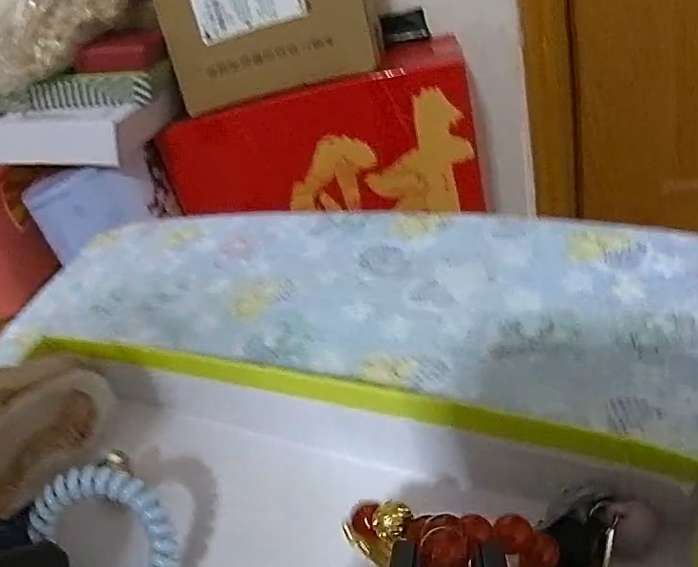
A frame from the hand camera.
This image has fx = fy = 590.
What's the depth of the spot at (249,385) in this frame? Reply in plain English. Answer: Roughly 19.3 cm.
Give the range difference of the green-rimmed white tray located at (368,395) relative to the point located at (589,547). Reply in plain English. Answer: About 4.2 cm.
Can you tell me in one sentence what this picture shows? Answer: A shallow white box with a yellow-green rim holds a few small accessories on a pale blue patterned surface, with boxes piled up behind it.
How far is the spot at (431,3) from where the picture was taken? Reply in plain English. Answer: I'd say 75.7 cm.
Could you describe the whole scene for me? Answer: In the foreground, an open white box with a yellow-green rim holds a light blue coiled band, some reddish-brown beads with a gold-coloured piece, and a few other small items. It sits on a pale blue surface patterned with white, yellow and grey shapes. Behind that are a red box with gold-coloured markings, a cardboard box, other stacked things and part of a brown wooden door.
When you look at this photo, can you tell me which of the two, the spot at (295,92) or the spot at (216,230), is positioned farther away from the camera that took it? Reply in plain English. Answer: The spot at (295,92) is farther.
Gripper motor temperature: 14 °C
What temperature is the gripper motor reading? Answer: 14 °C
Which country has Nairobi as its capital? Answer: Kenya
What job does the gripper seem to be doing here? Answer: It seems to be picking up or placing the reddish-brown beads in the box.
